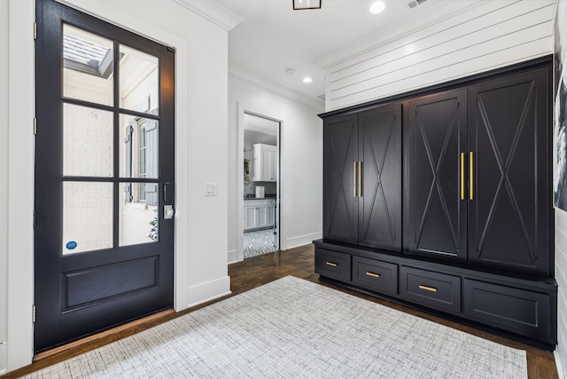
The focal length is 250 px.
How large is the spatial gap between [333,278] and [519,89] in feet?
7.98

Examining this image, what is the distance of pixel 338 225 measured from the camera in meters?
3.09

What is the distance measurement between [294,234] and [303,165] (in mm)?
1385

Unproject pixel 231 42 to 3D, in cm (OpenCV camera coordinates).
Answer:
(-65, -186, 321)

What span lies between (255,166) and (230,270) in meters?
4.19

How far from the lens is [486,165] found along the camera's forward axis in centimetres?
209

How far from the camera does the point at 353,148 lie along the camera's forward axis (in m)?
2.95

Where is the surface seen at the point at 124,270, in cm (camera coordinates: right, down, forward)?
(-129, 66, 207)

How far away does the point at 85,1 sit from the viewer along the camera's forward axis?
185cm

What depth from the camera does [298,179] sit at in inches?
197

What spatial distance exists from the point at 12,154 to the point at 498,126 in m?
3.45

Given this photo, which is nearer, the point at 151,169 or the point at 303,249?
the point at 151,169

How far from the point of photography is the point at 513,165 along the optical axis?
77.5 inches

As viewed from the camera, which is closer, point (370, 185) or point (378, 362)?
point (378, 362)

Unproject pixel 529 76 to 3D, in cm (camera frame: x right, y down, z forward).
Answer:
(184, -84, 191)

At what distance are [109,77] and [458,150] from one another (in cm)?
295

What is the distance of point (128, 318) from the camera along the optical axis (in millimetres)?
2100

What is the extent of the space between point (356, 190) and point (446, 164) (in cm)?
92

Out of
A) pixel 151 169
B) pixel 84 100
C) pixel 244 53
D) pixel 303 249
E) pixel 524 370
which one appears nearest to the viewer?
pixel 524 370

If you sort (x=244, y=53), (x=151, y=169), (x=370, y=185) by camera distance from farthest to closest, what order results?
(x=244, y=53) → (x=370, y=185) → (x=151, y=169)

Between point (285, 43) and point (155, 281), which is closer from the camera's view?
point (155, 281)

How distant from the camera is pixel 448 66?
2484 millimetres

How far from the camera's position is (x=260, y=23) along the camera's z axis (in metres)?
2.85
